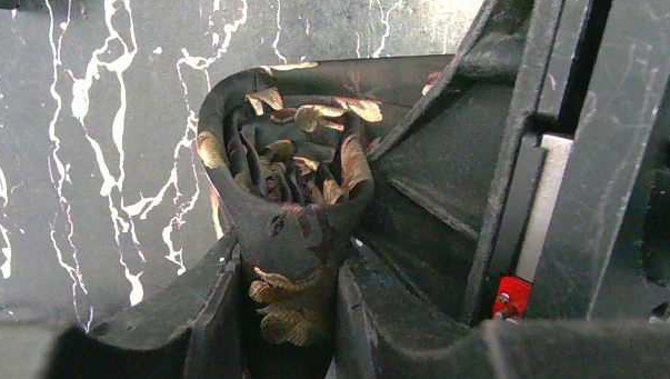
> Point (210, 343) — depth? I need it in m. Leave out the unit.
0.073
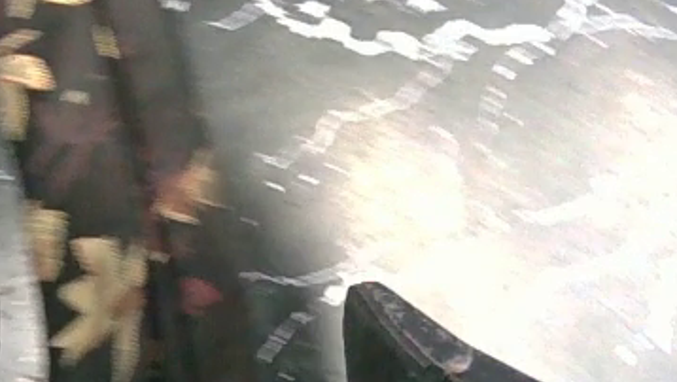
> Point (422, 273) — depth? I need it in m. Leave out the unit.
0.222
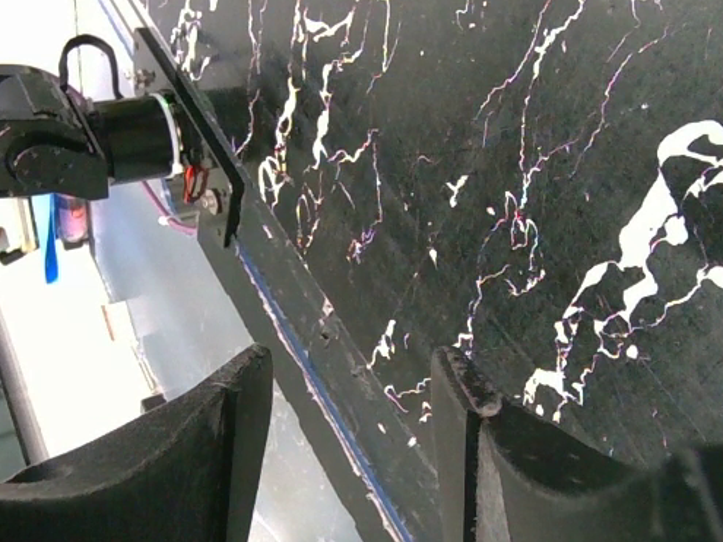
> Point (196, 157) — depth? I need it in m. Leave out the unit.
0.478
